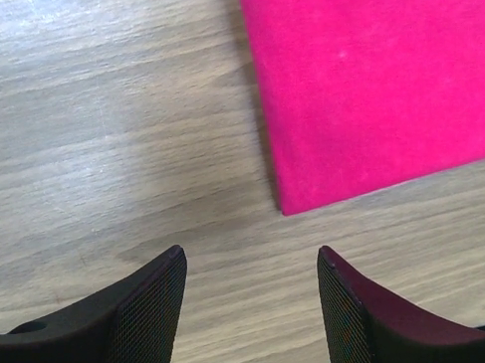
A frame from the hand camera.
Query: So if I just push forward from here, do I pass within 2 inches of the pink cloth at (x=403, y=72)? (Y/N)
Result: N
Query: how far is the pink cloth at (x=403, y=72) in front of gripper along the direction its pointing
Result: approx. 6.9 centimeters
